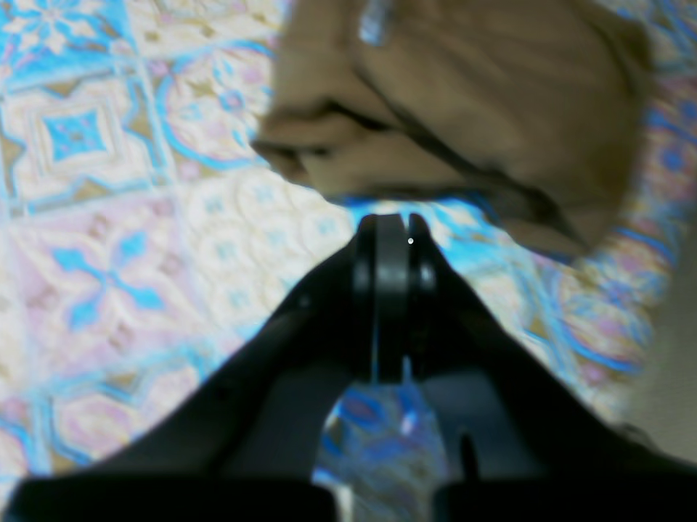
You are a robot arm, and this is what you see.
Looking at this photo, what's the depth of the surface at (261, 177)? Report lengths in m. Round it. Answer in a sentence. The range from the camera to the surface at (261, 177) is 0.23m.
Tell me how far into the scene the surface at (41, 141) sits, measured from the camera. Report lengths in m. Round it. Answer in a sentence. The distance from the camera to the surface at (41, 141) is 0.24m.
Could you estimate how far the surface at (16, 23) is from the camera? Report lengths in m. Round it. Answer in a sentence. Along the camera's viewing axis, the surface at (16, 23) is 0.26m out.
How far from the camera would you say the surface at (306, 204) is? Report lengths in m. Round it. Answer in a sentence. Measured from the camera, the surface at (306, 204) is 0.23m away.
